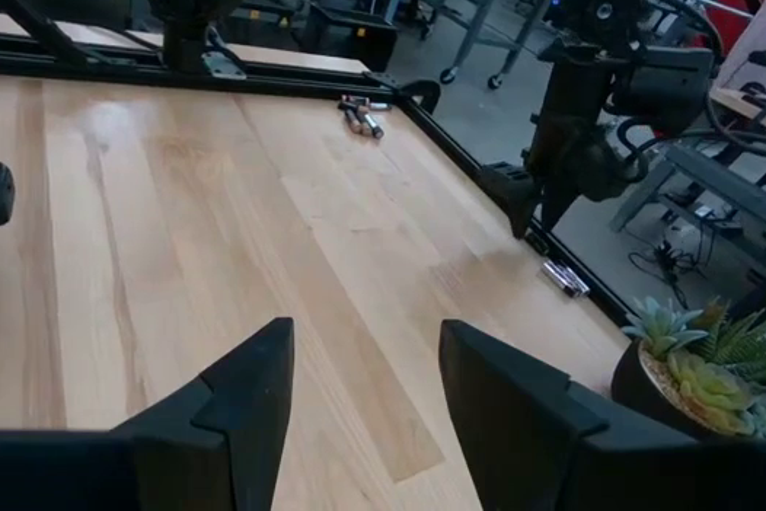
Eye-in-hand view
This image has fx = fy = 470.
### Give the along-axis distance from the fingertip plane to the potted plant.
22 cm in the pointing direction.

### Where do I need to move, side to side and up and down, to be pointing at the potted plant?
Adjust 29 cm right and 16 cm down.

